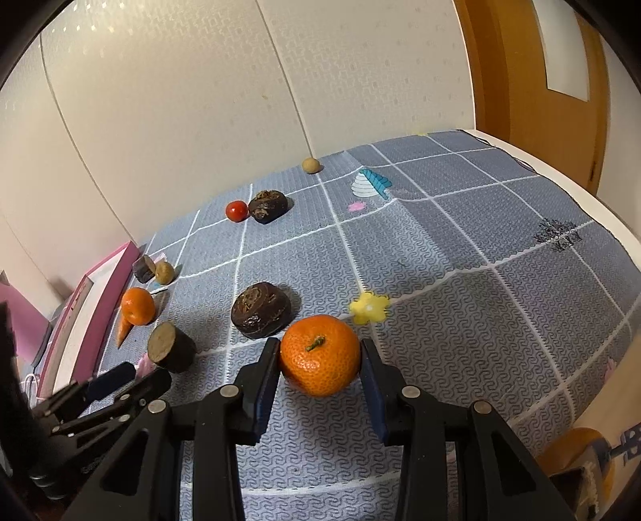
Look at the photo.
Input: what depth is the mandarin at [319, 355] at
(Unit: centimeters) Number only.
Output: 9.8
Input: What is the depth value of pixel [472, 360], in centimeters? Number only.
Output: 11.5
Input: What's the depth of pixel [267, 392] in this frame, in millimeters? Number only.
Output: 82
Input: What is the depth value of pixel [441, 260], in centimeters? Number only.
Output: 16.8
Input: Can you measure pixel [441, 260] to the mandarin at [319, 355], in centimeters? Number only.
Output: 12.4
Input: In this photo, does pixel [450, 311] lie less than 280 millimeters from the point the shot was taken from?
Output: yes
